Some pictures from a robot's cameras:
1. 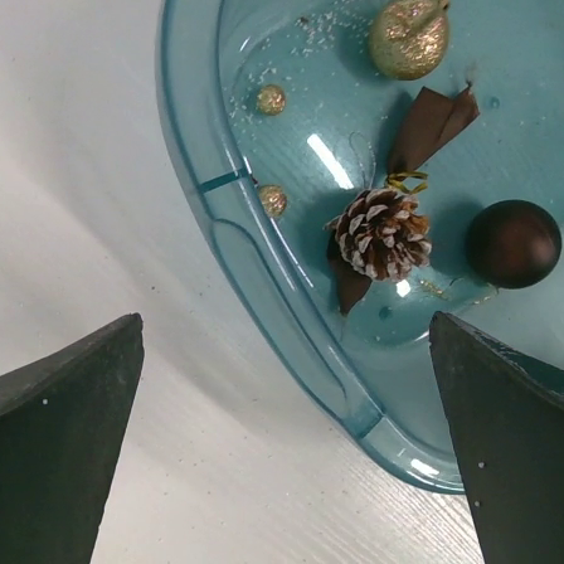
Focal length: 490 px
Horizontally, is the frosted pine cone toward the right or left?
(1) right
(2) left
1
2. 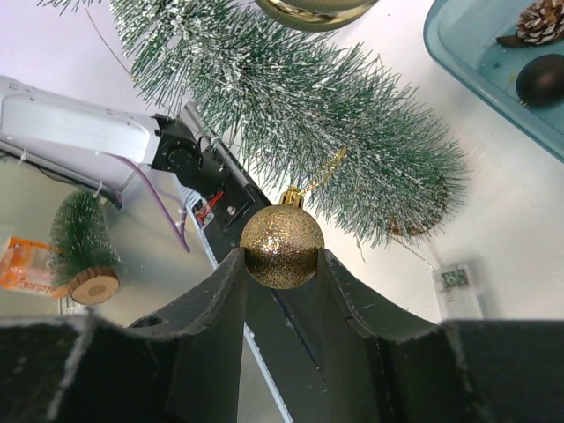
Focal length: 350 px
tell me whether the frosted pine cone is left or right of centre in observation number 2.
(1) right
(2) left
1
